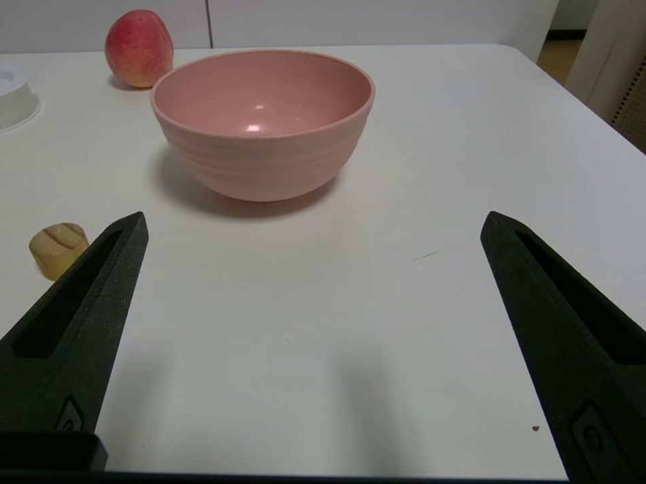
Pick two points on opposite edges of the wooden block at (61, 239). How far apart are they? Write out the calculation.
Real size ~ 3.2 cm
Edge pixels: (38, 265), (76, 225)
Apparent size = sqrt((76 - 38)**2 + (265 - 225)**2) = 55 px
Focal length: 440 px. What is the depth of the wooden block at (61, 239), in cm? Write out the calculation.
Distance from the camera = focal length * real size / apparent size = 440 * 3.2 / 55 = 25.6 cm
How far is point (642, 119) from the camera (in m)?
1.306
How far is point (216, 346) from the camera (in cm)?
22.8
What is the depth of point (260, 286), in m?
0.259
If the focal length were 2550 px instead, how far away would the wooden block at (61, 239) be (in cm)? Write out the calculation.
Distance from the camera = focal length * real size / apparent size = 2550 * 3.2 / 55 = 148.4 cm
